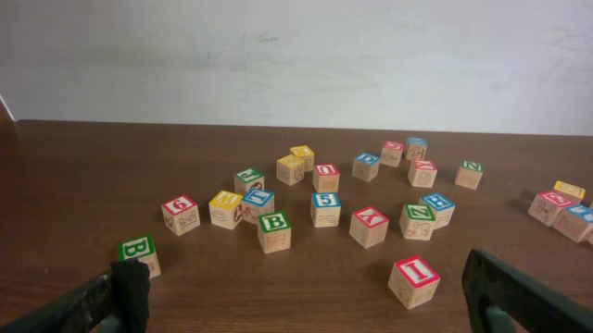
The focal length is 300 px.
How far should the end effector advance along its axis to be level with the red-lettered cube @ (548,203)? about 24.6 cm
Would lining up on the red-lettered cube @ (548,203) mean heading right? yes
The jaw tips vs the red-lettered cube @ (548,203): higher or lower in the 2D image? lower
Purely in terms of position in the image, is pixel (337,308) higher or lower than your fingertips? lower
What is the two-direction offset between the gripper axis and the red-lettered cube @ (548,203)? right 31.7 cm; down 13.5 cm
